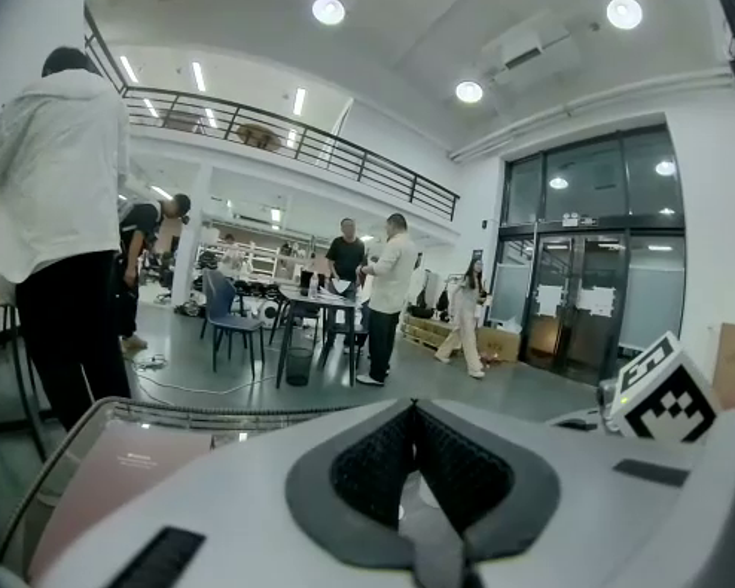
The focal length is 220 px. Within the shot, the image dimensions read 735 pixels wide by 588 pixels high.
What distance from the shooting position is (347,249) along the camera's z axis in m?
2.895

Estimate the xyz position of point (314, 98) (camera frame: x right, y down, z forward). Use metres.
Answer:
(-1.493, -4.811, 4.592)

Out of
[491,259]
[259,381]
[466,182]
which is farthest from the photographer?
[466,182]

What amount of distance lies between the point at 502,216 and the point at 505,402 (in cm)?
385.6

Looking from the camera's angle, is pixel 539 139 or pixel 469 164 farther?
pixel 469 164

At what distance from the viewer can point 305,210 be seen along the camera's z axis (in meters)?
4.734

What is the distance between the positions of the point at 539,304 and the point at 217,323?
4.382 meters

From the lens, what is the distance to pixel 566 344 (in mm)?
2646

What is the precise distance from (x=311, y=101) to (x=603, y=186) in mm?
6615

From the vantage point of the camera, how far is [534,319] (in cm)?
322.2

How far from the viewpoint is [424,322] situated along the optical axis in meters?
3.795

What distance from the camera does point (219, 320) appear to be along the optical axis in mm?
1687

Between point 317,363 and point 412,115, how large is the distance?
5.221m

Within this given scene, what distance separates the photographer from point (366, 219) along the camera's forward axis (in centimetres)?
454.6

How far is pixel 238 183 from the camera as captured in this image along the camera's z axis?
3.603 meters

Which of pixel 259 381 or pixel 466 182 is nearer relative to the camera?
pixel 259 381

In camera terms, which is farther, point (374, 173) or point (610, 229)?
point (374, 173)

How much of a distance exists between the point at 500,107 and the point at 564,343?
473.9 cm

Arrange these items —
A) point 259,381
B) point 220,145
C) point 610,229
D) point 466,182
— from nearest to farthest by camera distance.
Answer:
point 259,381
point 610,229
point 220,145
point 466,182

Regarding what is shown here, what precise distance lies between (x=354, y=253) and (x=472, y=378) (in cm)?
218.7

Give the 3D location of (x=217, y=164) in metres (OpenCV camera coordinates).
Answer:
(-2.351, -1.940, 2.942)

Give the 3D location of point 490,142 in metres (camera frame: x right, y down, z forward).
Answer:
(2.532, -3.329, 3.830)

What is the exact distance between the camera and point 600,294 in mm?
2250
